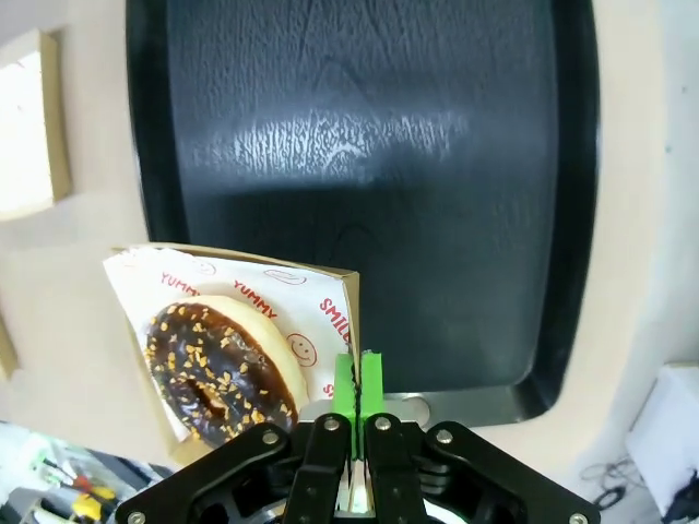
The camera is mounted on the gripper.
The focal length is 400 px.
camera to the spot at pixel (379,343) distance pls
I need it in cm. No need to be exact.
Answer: 28 cm
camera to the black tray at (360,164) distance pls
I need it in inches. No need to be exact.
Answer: 9 in
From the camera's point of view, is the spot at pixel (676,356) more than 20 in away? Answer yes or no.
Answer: yes
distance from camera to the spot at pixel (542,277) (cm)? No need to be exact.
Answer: 26 cm
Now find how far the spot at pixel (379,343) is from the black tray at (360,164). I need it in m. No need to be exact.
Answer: 0.13 m
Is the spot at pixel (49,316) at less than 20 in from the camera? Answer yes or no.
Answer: yes
